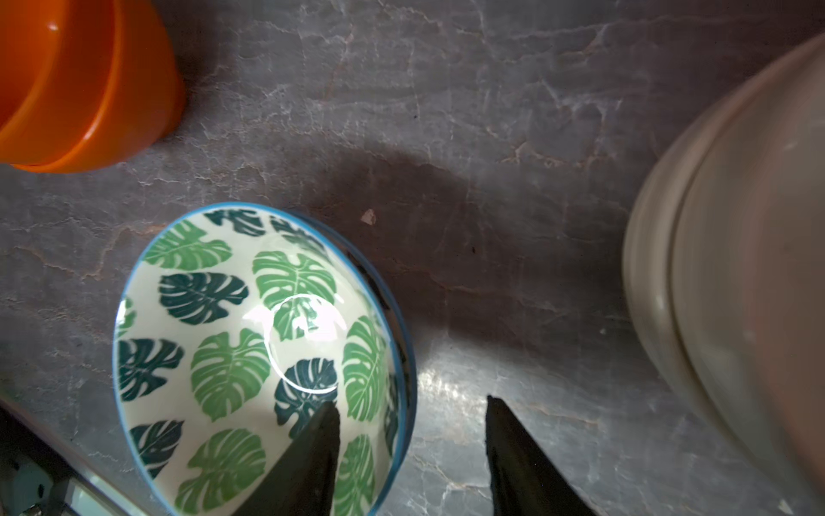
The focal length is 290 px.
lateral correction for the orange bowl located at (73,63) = left 13.3 cm
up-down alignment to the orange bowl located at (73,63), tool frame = up 9.9 cm
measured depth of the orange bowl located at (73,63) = 11.4 cm
